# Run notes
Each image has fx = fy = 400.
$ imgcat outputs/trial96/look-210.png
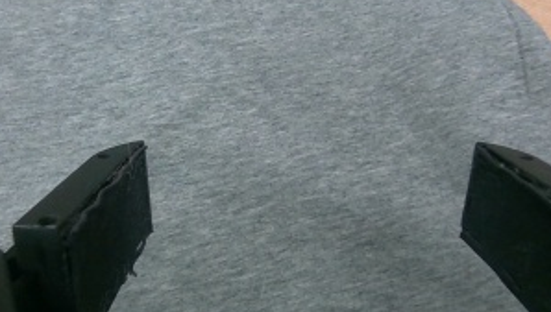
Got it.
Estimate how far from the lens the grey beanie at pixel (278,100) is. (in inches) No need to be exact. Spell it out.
six inches

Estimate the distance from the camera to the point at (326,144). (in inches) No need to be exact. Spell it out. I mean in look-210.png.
five inches

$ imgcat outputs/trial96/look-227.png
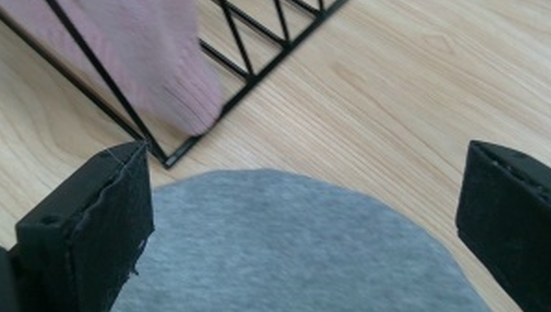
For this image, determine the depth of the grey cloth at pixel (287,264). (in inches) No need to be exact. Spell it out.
seven inches

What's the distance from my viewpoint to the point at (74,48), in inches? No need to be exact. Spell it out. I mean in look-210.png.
six inches

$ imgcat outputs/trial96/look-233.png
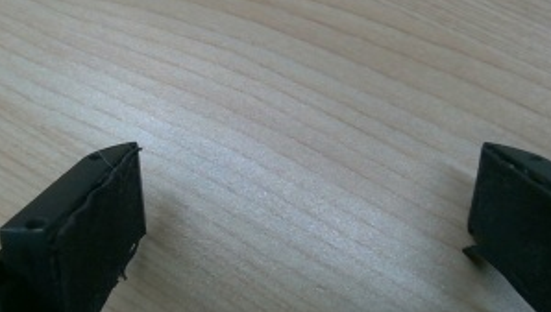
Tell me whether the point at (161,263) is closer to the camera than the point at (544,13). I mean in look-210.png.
yes

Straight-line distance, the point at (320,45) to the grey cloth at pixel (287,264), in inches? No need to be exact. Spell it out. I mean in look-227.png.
five inches

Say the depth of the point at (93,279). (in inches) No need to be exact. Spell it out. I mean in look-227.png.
three inches

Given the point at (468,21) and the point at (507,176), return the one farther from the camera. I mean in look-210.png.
the point at (468,21)

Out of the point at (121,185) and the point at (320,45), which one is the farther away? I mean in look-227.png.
the point at (320,45)

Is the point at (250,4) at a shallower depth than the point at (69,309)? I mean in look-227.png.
no

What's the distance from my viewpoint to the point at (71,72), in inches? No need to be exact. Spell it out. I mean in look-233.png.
five inches

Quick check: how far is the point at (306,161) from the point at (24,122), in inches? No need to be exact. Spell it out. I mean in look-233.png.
three inches

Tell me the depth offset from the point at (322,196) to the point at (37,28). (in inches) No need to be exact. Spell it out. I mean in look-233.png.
one inch

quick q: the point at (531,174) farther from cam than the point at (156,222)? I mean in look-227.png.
no

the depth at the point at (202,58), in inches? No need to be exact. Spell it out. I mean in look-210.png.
six inches

